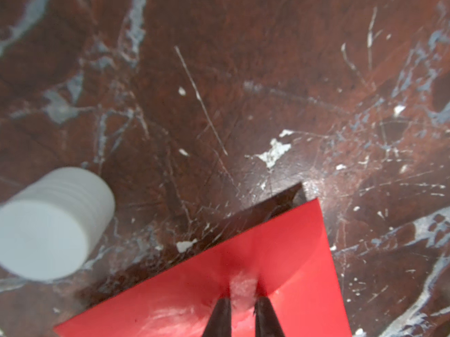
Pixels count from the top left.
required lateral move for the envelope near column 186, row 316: left
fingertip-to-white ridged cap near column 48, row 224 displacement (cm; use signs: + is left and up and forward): [5, 5, -1]
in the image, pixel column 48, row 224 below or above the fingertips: above
